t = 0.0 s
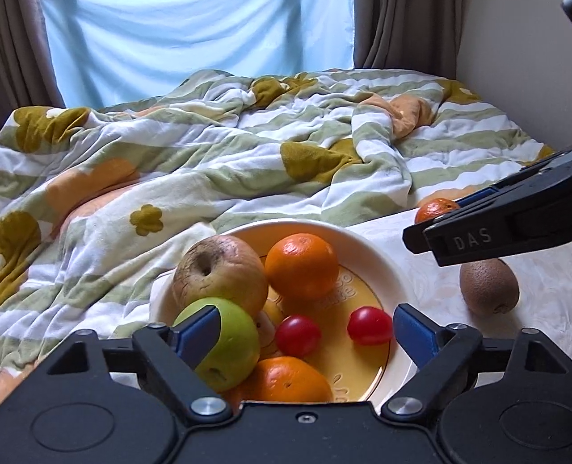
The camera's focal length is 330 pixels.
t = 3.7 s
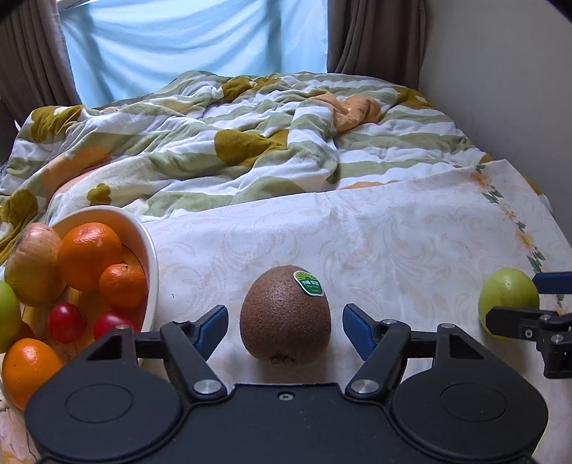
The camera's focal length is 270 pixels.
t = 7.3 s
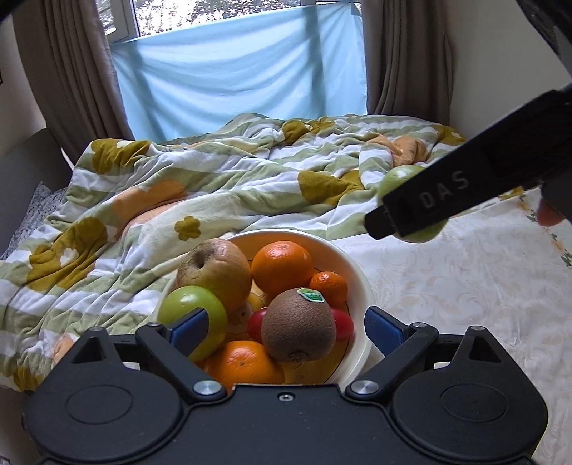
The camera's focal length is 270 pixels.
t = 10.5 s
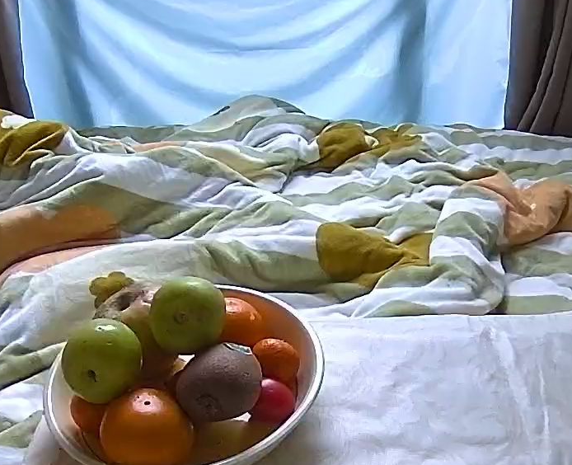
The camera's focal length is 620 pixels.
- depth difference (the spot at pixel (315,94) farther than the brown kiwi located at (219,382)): 126.9 centimeters.
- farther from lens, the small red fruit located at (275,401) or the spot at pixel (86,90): The spot at pixel (86,90).
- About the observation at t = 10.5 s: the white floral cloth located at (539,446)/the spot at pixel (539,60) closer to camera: The white floral cloth located at (539,446).
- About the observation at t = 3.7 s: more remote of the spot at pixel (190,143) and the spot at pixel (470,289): The spot at pixel (190,143).
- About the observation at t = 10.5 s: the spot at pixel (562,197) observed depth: 101.3 centimeters.
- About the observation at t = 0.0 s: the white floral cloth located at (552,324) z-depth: 22.0 centimeters.
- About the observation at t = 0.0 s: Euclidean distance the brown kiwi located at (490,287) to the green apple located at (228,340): 19.6 centimeters.
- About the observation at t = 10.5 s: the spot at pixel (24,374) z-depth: 74.0 centimeters.
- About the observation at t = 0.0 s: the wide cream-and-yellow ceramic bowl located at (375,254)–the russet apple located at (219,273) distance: 12.2 centimeters.
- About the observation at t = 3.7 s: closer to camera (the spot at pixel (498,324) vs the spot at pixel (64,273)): The spot at pixel (498,324).
